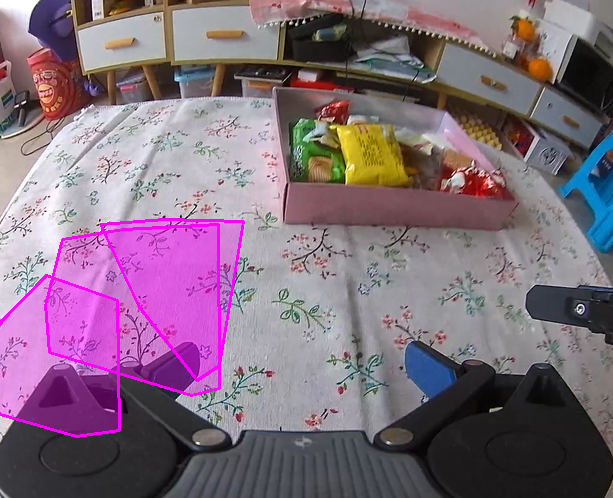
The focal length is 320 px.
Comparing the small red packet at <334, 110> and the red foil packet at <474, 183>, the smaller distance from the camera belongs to the red foil packet.
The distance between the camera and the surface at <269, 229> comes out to 0.267 metres.
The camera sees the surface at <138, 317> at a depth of 0.201 metres.
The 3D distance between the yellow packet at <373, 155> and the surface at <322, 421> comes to 0.207 metres.
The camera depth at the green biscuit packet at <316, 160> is 0.269 metres.
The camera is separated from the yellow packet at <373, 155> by 0.258 metres.
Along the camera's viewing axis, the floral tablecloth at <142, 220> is 0.259 metres out.
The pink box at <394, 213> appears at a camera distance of 0.278 metres.
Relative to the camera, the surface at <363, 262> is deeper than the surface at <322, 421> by 0.084 metres.
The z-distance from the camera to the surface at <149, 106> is 0.393 metres.
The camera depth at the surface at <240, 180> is 0.302 metres.
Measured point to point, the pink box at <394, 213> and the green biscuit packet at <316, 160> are 0.084 metres apart.
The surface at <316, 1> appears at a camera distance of 0.775 metres.
